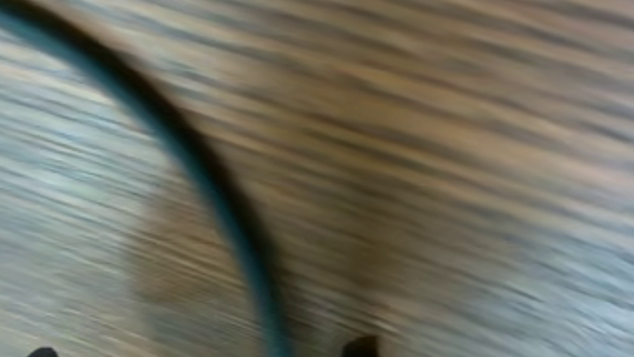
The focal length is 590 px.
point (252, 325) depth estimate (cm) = 9.7
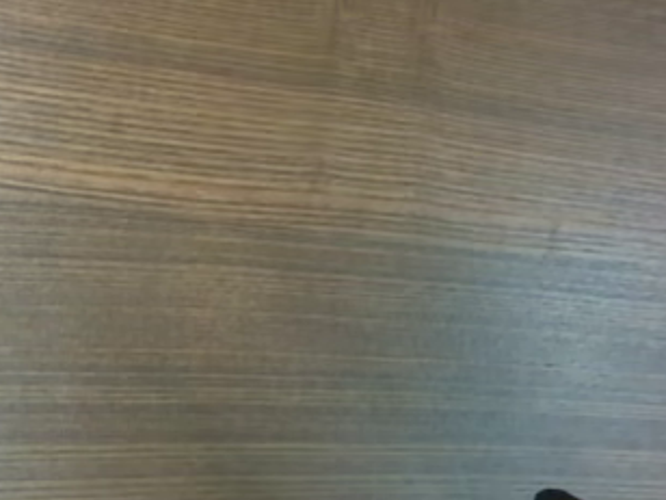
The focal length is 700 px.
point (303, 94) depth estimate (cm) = 26.2
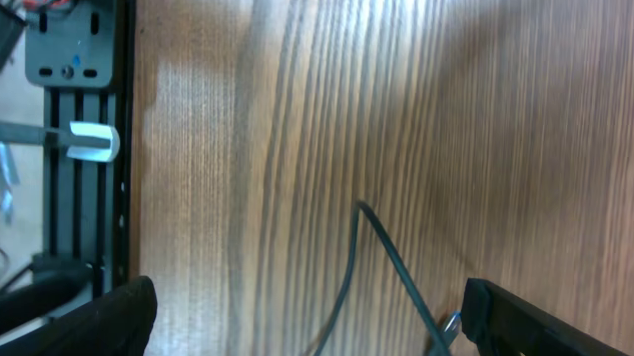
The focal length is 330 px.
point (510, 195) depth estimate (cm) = 22.8
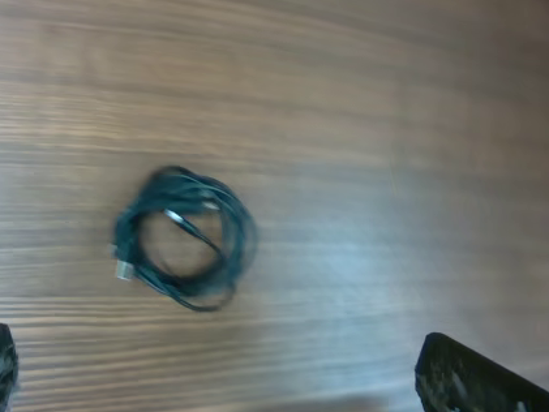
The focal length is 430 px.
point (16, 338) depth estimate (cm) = 29.7
